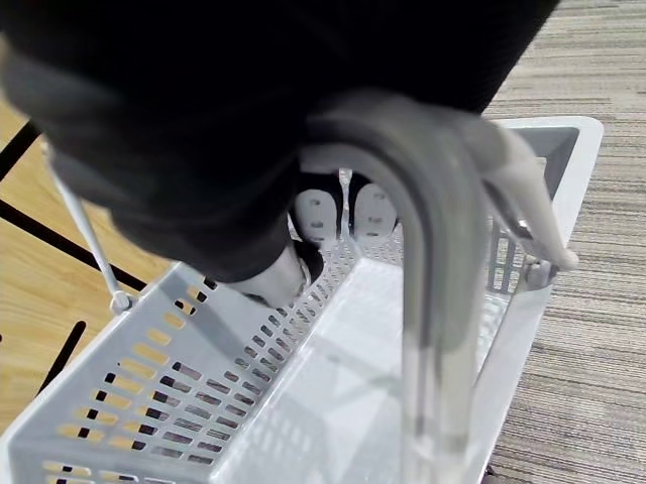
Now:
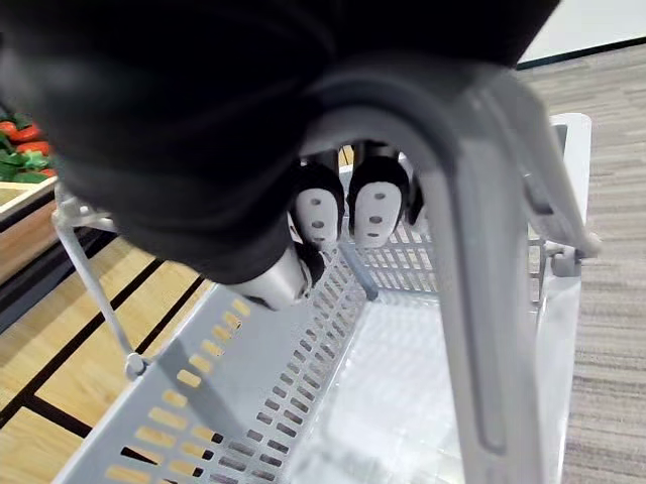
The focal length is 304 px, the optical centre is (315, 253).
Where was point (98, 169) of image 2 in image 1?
on the gripper
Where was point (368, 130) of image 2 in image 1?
on the gripper
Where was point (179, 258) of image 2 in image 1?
on the gripper
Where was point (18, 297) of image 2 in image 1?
out of view
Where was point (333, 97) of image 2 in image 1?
on the gripper
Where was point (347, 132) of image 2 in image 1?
on the gripper
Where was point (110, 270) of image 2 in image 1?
hidden
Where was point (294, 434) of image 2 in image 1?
hidden
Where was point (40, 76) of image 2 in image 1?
on the gripper
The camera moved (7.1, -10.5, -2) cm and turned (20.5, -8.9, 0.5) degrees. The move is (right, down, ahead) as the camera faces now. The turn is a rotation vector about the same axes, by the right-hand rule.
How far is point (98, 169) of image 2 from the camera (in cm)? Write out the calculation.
In image 1: it moves with the camera, so can't triangulate
Depth ~ 5.1 cm
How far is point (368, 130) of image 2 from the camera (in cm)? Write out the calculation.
In image 1: it moves with the camera, so can't triangulate
Depth ~ 6.0 cm
